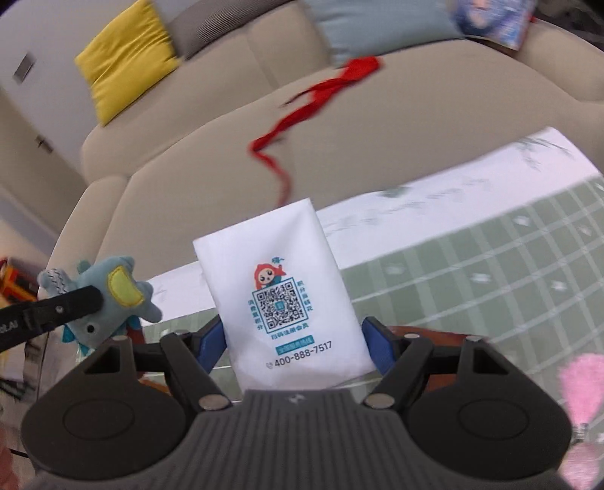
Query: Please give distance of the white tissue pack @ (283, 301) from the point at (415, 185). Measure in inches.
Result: Somewhere around 13.6 in.
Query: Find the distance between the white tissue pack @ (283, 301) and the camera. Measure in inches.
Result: It's roughly 4.9 in from the lens.
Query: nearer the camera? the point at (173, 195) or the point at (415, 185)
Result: The closer one is the point at (415, 185).
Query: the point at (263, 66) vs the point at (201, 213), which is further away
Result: The point at (263, 66) is farther.
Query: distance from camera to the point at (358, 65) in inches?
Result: Around 23.4 in.
